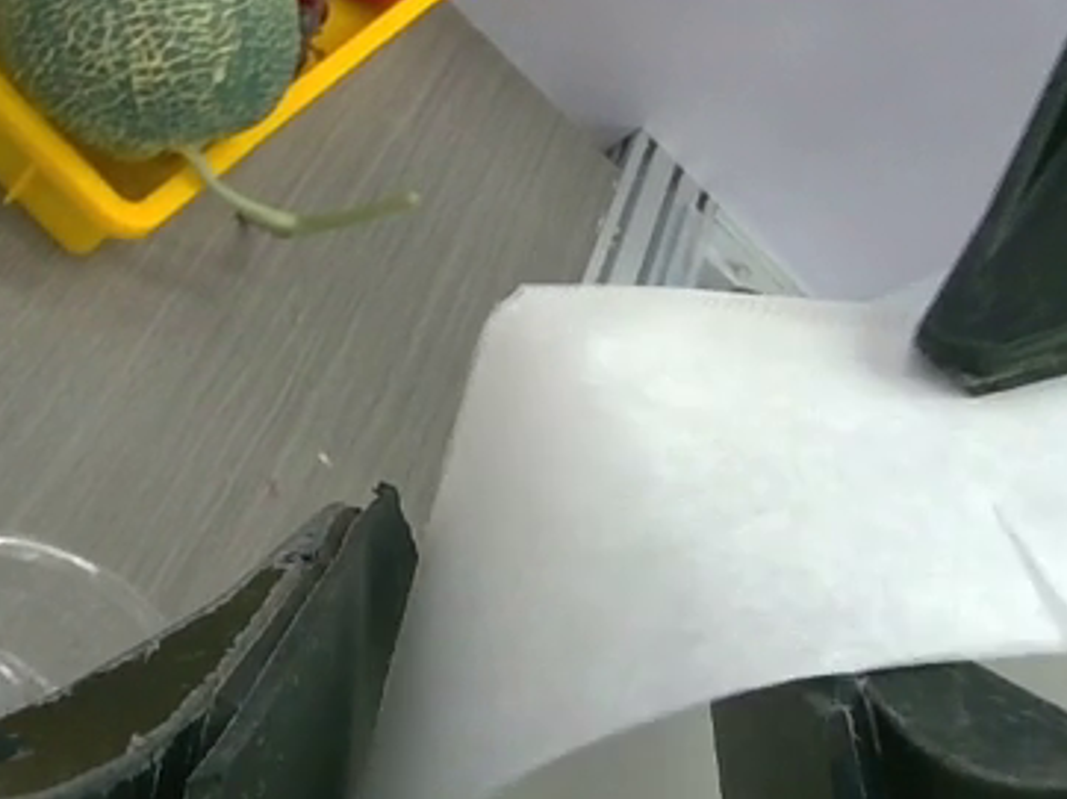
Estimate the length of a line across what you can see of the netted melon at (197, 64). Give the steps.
Real size ≈ 10.5 cm
Endpoints: (68, 134), (299, 10)
Size in the image = √((299 − 68)² + (134 − 10)²) = 262 px
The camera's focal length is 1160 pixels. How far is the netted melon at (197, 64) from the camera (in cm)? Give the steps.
Distance = focal length × real size ÷ size in the image = 1160 × 10.5 ÷ 262 = 46.5 cm
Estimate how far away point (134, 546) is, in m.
0.491
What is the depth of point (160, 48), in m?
0.432
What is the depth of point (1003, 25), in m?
0.742
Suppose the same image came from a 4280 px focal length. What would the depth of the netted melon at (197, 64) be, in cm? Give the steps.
Distance = focal length × real size ÷ size in the image = 4280 × 10.5 ÷ 262 = 171.5 cm
